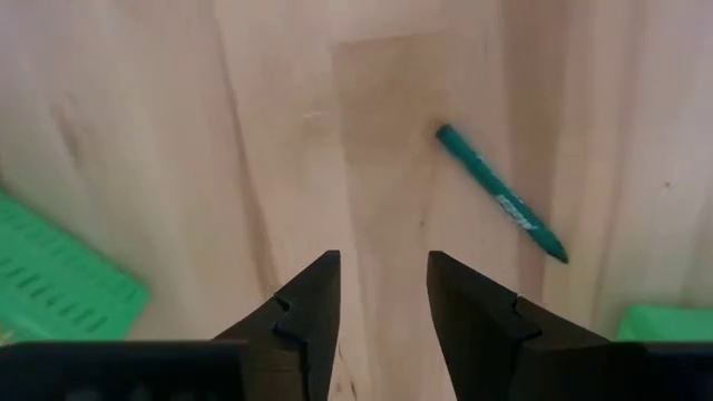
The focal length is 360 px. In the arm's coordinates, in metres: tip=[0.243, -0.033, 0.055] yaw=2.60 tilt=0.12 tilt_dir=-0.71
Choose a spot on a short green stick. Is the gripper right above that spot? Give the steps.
Short green stick: pixel (500, 193)
Spot straight below the gripper: (390, 195)
Gap right in the picture ≈ 0.049 m
Gap up in the picture ≈ 0.005 m
Picture right, in the arm's axes = (cos(yaw), sin(yaw)) = (cos(2.60), sin(2.60)) = (-0.857, 0.516)
Picture up, in the arm's axes = (-sin(yaw), cos(yaw)) = (-0.516, -0.857)
Move = gap right × picture right + gap up × picture up = 0.049 × (-0.857, 0.516) + 0.005 × (-0.516, -0.857) = (-0.045, 0.021) m
Target = tip + move = (0.243, -0.033) + (-0.045, 0.021) = (0.198, -0.012) m
Distance to move = √((-0.045)² + 0.021²) = 0.050 m
Lined up (within 0.02 m)? 0.050 ≥ 0.02, so no
